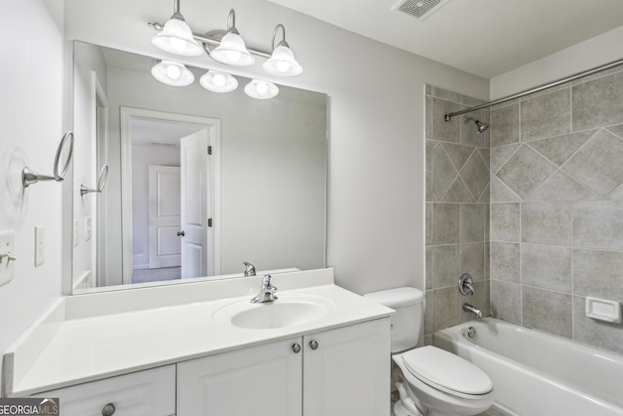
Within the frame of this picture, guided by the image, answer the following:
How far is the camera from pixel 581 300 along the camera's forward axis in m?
1.92

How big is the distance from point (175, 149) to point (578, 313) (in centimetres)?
263

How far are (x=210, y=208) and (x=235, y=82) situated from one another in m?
0.64

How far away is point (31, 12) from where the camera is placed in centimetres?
86

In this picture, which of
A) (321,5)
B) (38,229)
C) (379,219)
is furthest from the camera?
(379,219)

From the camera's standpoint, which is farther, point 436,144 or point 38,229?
point 436,144

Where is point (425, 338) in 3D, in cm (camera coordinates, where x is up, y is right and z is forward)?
(-89, 78, 202)

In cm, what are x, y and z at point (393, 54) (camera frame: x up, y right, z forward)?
(101, 54, 194)

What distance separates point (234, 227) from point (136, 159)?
532 millimetres

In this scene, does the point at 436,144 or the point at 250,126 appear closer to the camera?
the point at 250,126

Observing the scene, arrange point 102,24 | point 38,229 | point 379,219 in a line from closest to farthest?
point 38,229
point 102,24
point 379,219

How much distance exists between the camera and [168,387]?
85cm

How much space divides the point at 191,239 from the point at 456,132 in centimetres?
199

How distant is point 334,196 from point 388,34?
1057mm

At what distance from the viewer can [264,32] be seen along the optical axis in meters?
1.51

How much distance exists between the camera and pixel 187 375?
0.88 m

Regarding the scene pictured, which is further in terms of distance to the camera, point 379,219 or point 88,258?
point 379,219

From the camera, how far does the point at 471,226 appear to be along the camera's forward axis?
230 cm

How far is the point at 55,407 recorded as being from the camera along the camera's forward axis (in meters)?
0.74

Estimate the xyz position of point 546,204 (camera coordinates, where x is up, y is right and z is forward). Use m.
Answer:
(0.03, 1.67, 2.09)

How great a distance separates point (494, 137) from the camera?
7.89 feet

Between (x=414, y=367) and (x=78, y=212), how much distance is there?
1722mm

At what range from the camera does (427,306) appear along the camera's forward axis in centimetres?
205
